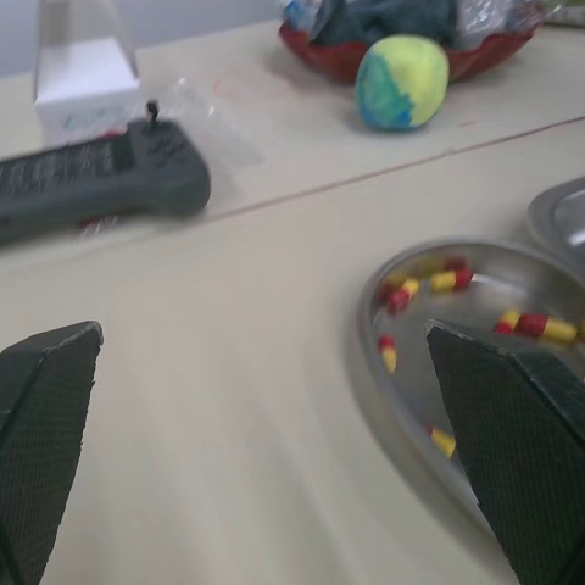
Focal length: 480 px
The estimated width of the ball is 67 mm.
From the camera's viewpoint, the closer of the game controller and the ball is the game controller.
